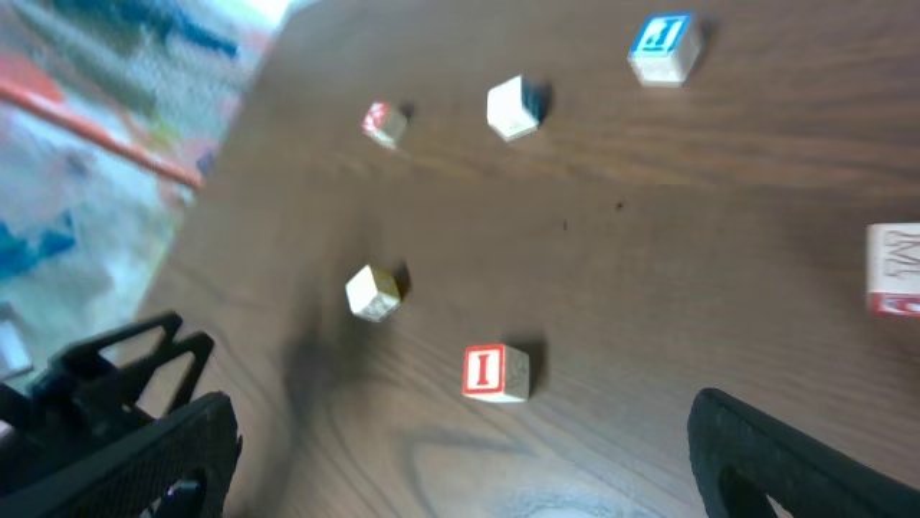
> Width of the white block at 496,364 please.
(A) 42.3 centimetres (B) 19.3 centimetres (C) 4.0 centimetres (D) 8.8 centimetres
C
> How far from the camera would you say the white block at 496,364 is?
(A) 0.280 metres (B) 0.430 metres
A
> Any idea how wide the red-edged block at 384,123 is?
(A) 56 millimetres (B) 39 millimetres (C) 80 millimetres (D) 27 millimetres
B
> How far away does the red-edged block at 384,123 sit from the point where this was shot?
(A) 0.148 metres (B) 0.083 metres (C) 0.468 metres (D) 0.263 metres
C
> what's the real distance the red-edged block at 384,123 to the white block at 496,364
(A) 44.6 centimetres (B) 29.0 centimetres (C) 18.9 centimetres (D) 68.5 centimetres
B
